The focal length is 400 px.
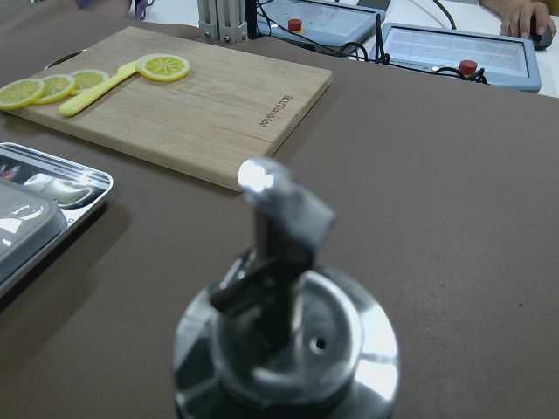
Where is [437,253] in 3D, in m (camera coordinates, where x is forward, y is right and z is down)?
(0.320, 0.124, 0.036)

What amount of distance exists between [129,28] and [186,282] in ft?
1.563

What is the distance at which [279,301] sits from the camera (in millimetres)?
120

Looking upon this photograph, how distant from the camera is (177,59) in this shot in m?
0.511

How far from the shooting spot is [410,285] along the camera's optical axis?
0.978ft

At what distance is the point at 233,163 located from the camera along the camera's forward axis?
1.229 ft

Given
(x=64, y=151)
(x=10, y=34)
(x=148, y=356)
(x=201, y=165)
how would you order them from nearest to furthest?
(x=148, y=356), (x=201, y=165), (x=64, y=151), (x=10, y=34)

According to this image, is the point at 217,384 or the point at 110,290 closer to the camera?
the point at 217,384

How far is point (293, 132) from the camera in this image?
0.440 metres

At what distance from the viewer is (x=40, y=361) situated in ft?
0.833

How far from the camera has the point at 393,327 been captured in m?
0.273

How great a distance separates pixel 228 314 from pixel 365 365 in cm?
4.7

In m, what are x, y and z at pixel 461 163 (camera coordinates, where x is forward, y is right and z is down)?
(0.404, 0.181, -0.045)

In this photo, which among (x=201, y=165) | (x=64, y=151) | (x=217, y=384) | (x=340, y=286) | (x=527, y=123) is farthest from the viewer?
(x=527, y=123)

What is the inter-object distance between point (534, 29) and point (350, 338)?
38.62 inches

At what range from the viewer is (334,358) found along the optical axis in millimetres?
125

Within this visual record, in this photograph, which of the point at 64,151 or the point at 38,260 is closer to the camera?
the point at 38,260

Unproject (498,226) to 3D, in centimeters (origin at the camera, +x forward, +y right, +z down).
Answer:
(34.2, 18.5, 1.5)

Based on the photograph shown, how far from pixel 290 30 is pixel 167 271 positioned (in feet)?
2.212

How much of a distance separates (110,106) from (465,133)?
39.1 centimetres

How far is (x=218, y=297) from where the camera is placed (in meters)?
0.124

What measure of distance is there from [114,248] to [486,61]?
0.727 meters

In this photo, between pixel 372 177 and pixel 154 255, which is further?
pixel 372 177
